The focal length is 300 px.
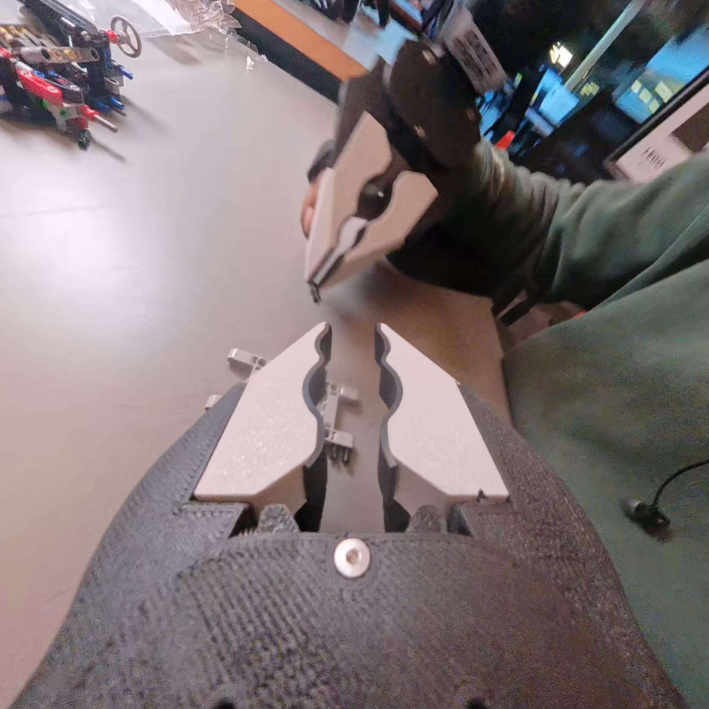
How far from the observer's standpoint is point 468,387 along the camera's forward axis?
9.4 centimetres

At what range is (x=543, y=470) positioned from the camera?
0.069 metres

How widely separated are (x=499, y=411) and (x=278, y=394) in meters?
0.248

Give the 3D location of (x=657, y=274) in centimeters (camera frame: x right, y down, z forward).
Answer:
(26.2, -6.9, 25.7)

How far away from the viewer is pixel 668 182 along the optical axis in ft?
0.909

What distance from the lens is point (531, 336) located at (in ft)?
1.051

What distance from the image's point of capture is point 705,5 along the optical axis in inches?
144.43

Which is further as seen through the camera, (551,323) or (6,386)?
(551,323)

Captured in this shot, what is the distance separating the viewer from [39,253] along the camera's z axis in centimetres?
16.4

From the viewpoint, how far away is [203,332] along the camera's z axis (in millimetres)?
184

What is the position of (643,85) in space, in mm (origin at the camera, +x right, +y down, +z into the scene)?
(3964, -3696, 4081)

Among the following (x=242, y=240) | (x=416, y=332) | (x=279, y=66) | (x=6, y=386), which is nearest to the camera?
(x=6, y=386)

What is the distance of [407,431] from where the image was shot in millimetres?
79

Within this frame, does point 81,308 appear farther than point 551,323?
No

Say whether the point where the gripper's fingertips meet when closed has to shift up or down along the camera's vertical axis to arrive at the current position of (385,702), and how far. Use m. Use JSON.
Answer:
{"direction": "down", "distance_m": 0.058}

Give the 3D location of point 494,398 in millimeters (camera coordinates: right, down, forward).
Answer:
(134, 42, 285)

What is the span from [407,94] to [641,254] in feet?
0.922

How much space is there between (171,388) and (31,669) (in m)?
0.104

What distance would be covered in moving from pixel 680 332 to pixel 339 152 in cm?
26.4

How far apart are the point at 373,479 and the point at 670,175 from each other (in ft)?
1.264

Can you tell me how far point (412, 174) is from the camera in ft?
0.616

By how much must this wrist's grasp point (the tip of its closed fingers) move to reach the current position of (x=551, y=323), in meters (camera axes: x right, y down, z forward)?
(0.533, -0.069, 0.651)

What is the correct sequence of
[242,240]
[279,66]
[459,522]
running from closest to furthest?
[459,522] → [242,240] → [279,66]

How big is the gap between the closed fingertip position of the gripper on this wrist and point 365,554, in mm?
112

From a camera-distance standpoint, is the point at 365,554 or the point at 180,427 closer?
the point at 365,554

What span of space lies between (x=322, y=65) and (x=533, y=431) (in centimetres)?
62.0

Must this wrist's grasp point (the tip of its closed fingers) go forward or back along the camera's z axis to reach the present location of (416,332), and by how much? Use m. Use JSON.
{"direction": "forward", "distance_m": 0.130}
